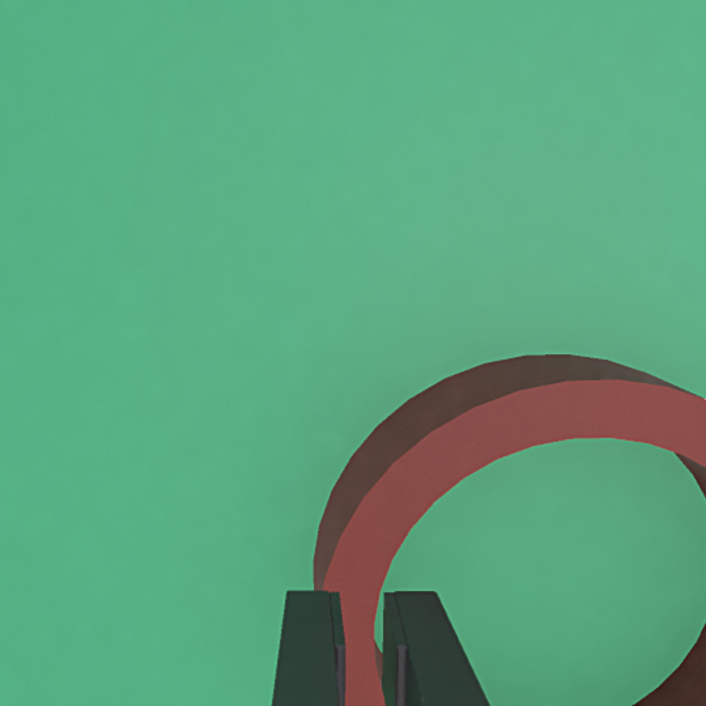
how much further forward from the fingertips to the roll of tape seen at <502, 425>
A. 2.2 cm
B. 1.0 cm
A

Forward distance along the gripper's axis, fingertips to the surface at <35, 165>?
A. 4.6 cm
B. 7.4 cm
A

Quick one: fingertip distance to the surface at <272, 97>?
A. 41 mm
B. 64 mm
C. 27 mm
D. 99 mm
D

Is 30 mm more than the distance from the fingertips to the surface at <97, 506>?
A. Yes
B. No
B

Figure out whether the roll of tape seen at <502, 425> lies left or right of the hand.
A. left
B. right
B

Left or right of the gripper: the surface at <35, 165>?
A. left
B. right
A

